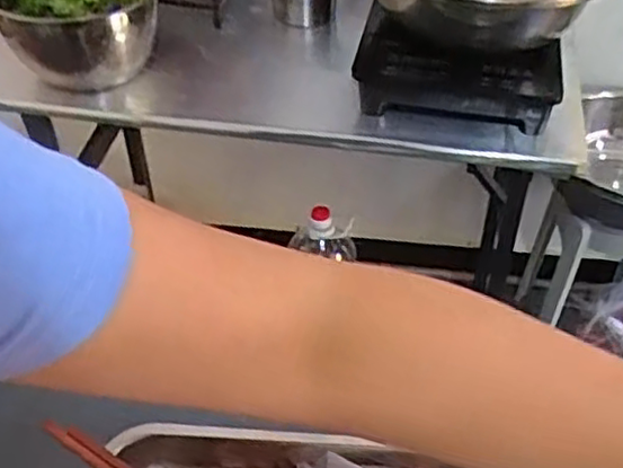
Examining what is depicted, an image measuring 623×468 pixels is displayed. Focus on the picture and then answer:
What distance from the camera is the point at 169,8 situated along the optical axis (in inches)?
55.85

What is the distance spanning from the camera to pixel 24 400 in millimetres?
721

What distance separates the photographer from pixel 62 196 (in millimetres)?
258

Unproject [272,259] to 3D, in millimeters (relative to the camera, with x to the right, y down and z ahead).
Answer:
(-15, 12, 307)

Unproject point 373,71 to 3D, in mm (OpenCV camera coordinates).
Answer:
(98, -238, 1144)

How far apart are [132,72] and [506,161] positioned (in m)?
0.613

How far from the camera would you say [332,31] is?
1.421m

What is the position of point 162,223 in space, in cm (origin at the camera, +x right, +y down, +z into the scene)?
(-5.5, -0.2, 28.8)

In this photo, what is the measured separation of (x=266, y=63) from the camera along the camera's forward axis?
4.620ft

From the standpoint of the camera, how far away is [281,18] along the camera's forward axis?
57.64 inches

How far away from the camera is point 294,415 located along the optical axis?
30.7 centimetres

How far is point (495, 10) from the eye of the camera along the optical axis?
1.055 m

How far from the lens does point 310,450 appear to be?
584mm

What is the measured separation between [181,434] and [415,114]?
2.432ft
